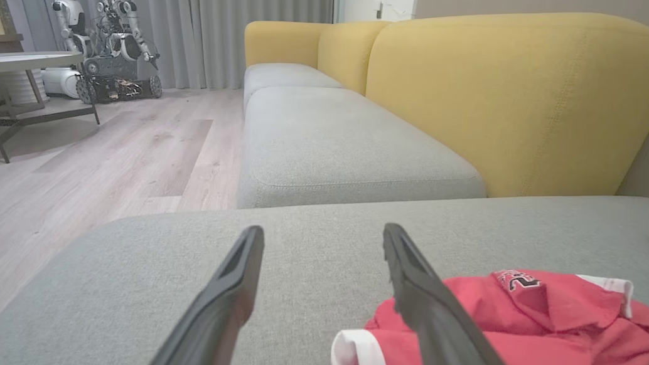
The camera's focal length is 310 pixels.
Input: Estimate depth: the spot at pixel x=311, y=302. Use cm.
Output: 28.0 cm
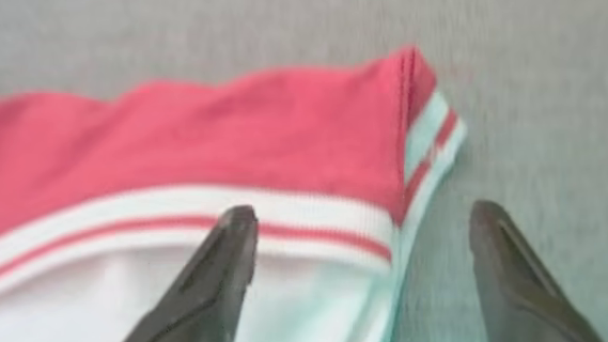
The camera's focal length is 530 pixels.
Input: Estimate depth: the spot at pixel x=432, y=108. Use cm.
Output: 15.4 cm
